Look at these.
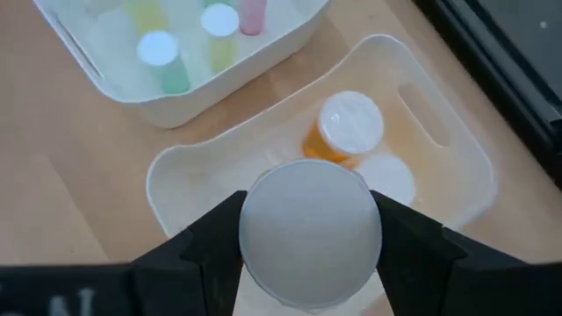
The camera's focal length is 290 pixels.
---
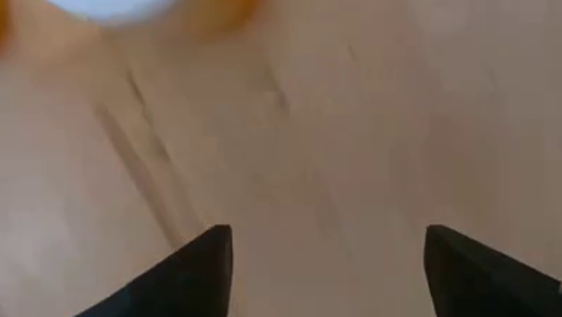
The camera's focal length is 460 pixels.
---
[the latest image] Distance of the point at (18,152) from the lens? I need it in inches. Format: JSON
{"estimate_in": 6.8}
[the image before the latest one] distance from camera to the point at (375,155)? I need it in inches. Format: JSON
{"estimate_in": 7.5}
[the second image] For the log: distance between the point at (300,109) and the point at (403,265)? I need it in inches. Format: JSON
{"estimate_in": 2.5}
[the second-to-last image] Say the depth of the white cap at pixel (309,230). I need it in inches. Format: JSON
{"estimate_in": 3.4}
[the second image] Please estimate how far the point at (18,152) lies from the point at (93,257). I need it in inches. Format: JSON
{"estimate_in": 1.9}
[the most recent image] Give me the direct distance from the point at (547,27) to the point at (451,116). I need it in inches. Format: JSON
{"estimate_in": 1.5}
